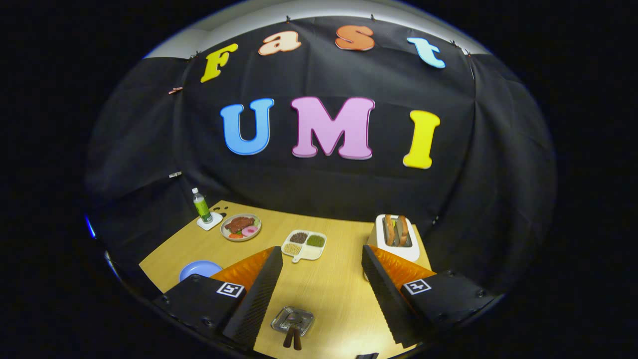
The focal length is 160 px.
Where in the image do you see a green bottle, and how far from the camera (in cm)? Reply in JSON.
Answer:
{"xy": [201, 206], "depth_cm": 64.4}

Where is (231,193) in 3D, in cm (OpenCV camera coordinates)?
(-59.0, 5.6, 93.3)

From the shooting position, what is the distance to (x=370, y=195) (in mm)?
763

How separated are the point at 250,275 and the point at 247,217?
762 mm

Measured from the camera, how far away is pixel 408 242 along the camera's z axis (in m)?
0.381

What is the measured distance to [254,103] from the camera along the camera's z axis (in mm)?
631

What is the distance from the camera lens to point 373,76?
0.502m

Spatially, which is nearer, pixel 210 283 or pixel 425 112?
pixel 210 283

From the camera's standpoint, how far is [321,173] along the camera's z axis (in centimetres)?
75.1

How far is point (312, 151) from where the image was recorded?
0.704m

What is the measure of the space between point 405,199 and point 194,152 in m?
1.328

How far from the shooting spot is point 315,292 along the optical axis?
387 millimetres

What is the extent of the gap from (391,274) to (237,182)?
965 millimetres

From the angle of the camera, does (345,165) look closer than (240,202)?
Yes

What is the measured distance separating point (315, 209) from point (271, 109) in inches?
23.97

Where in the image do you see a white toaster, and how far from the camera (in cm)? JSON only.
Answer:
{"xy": [396, 237], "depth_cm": 41.0}

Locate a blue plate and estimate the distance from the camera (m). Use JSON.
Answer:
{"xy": [198, 269], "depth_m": 0.385}

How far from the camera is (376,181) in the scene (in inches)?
28.53

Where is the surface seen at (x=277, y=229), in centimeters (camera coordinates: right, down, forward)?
(-20.8, 22.8, 71.2)

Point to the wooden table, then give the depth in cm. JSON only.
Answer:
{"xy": [334, 293], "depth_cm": 38.2}

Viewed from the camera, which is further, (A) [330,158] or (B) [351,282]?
(A) [330,158]

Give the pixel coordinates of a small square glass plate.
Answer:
(280, 323)
